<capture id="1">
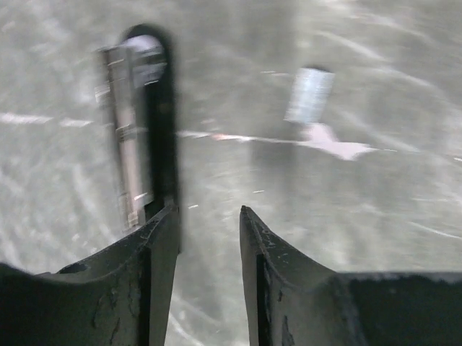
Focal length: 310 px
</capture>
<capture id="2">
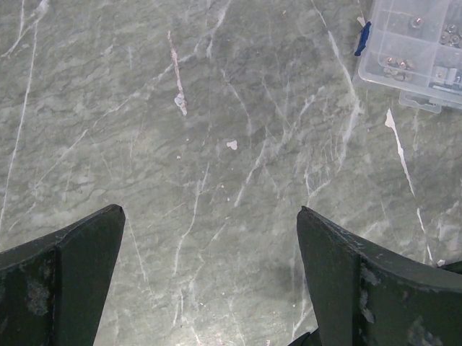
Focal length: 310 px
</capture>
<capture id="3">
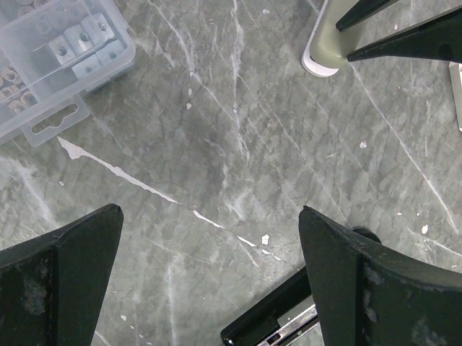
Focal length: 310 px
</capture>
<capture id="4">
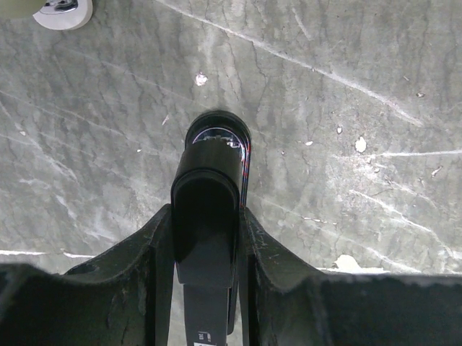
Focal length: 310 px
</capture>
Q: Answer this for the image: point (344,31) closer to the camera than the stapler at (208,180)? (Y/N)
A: N
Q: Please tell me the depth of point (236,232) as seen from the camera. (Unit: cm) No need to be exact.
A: It's about 13 centimeters away.
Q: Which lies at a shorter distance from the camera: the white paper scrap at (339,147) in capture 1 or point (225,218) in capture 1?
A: The white paper scrap at (339,147) in capture 1 is closer.
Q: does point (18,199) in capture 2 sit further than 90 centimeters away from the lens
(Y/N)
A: N
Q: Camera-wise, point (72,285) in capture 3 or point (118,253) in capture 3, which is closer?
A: Point (72,285) in capture 3 is closest.
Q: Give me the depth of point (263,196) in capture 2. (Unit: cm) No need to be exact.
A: Roughly 35 centimeters from the viewpoint.
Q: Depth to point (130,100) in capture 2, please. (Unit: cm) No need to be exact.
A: Close to 37 centimeters.
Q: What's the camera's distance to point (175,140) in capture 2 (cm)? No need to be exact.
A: About 36 centimeters.
